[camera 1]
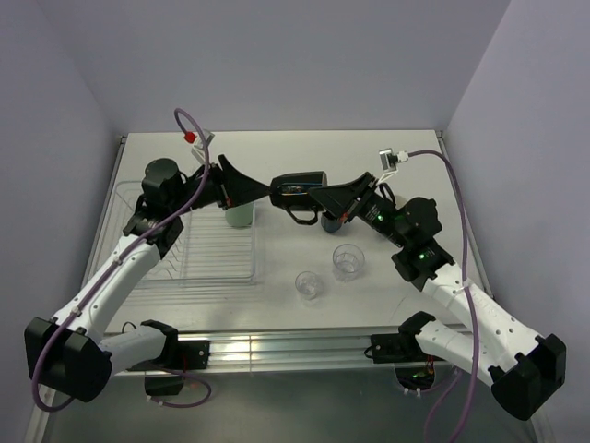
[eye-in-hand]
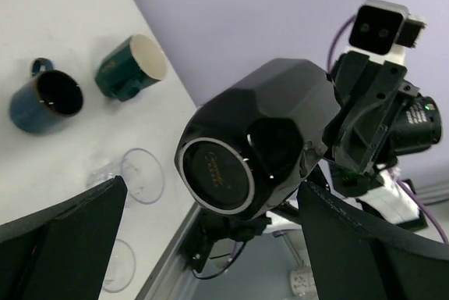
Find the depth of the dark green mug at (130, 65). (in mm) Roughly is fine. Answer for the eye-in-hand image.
about 479 mm
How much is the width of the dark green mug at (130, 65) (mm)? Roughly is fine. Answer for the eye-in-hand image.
about 77 mm
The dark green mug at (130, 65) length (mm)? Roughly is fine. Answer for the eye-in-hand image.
about 127 mm
